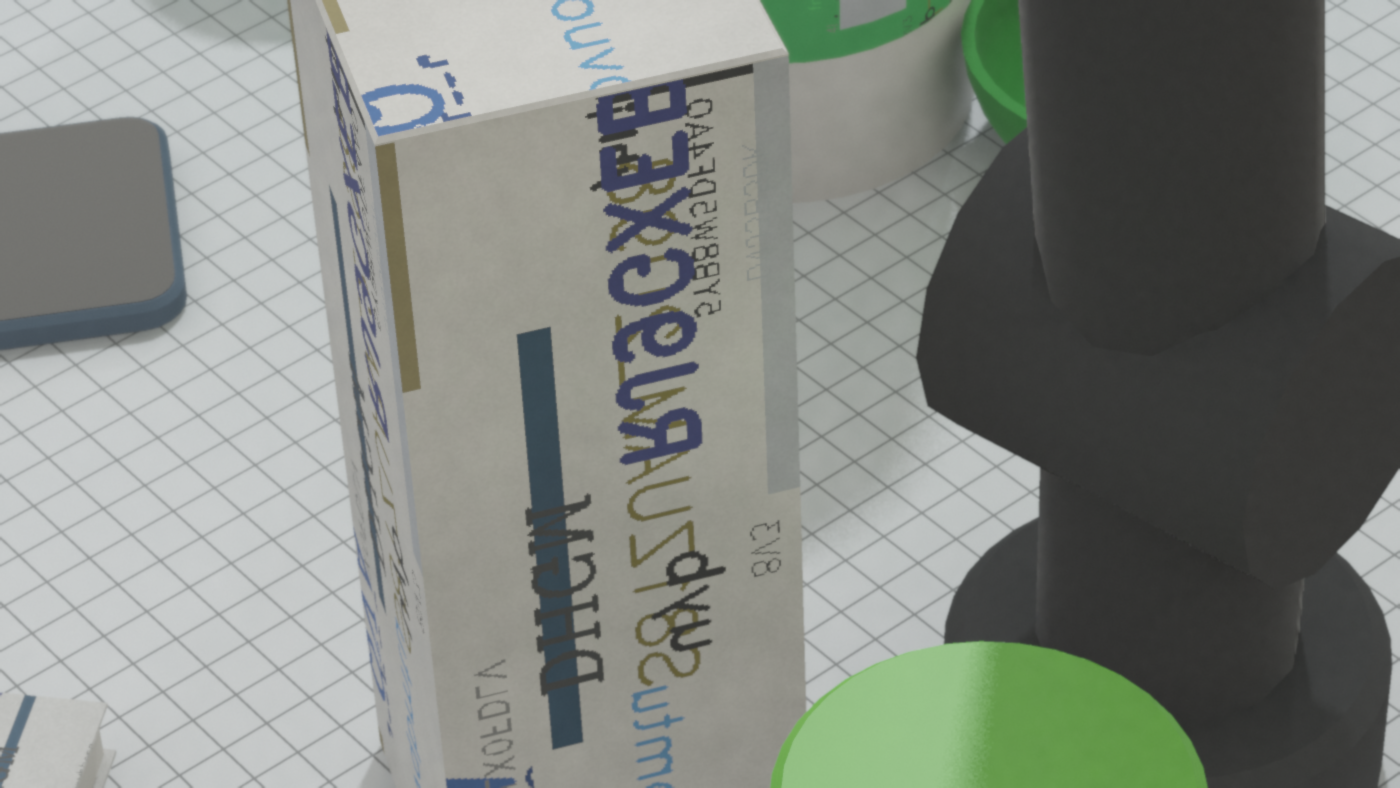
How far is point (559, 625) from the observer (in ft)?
2.409

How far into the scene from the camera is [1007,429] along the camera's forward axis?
754 mm

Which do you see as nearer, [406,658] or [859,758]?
[859,758]

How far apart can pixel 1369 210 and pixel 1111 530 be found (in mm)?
216

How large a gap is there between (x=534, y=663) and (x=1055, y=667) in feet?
0.337

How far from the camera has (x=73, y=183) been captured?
0.963 m

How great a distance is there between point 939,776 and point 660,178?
0.344 feet

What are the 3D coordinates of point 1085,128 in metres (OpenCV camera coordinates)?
(0.063, -0.044, 0.693)

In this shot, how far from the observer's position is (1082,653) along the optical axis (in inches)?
30.97

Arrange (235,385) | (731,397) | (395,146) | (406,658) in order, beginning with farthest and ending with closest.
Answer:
(235,385) → (406,658) → (731,397) → (395,146)

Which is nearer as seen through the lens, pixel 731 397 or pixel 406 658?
pixel 731 397

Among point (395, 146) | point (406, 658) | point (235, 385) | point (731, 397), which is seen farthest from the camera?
point (235, 385)

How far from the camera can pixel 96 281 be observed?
937mm

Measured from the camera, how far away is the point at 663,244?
0.685 meters

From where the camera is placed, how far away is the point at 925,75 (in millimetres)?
953

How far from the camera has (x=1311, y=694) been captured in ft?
2.602

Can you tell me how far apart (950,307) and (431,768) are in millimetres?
126

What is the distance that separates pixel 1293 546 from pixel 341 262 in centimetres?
17.4

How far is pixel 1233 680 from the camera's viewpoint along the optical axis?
78.4cm

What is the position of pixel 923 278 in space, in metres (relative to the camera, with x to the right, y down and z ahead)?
(0.050, -0.026, 0.940)

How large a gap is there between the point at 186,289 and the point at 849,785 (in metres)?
0.321

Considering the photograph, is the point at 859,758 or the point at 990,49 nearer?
the point at 859,758

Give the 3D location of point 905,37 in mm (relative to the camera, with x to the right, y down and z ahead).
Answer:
(46, -79, 941)
